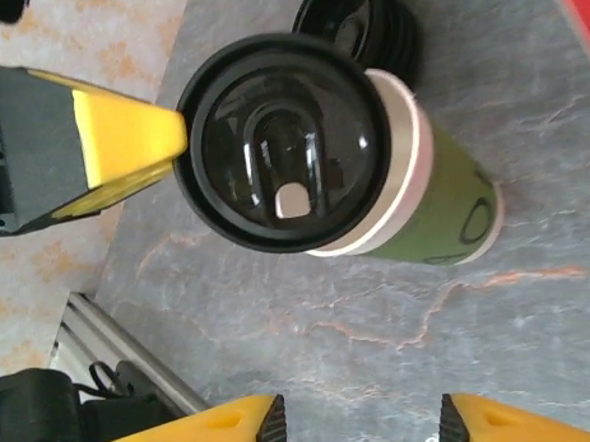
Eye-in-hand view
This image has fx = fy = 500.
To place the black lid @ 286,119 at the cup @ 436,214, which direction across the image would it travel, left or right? Right.
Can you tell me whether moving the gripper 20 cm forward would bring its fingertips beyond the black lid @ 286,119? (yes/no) Yes.
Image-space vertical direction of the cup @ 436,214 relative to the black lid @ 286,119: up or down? Down.
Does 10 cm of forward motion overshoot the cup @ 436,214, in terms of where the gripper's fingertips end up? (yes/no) No.
